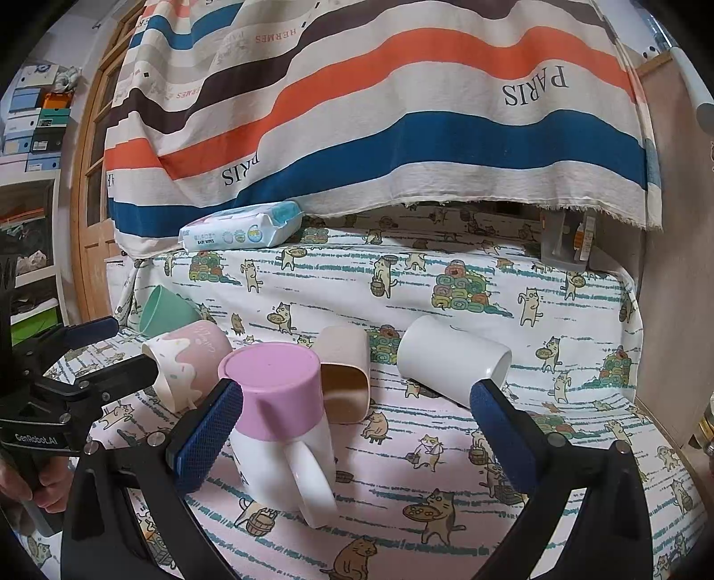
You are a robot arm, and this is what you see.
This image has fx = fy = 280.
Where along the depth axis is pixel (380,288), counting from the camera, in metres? around 0.348 m
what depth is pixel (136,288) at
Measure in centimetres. around 43.2 cm
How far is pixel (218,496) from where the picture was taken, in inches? around 5.9 in
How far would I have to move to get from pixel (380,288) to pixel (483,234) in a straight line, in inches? around 9.0 in
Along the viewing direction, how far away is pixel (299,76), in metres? around 0.327 m
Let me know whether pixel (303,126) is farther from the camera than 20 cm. yes
